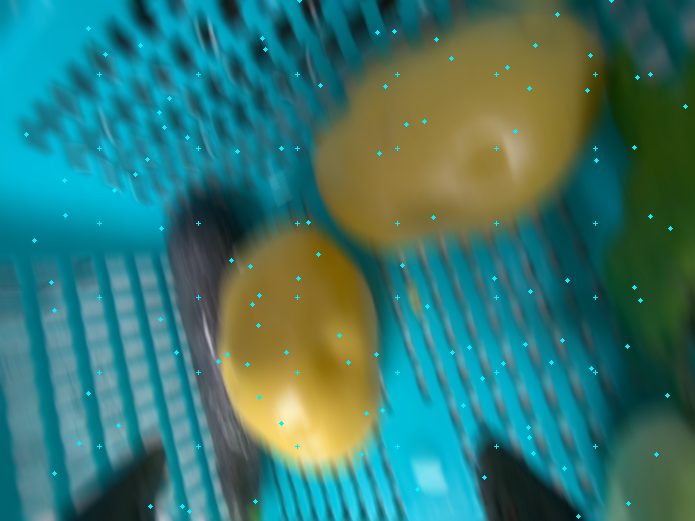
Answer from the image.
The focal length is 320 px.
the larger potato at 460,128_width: 6.0 cm
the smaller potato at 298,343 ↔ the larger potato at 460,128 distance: 7.8 cm
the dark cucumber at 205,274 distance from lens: 14.3 cm
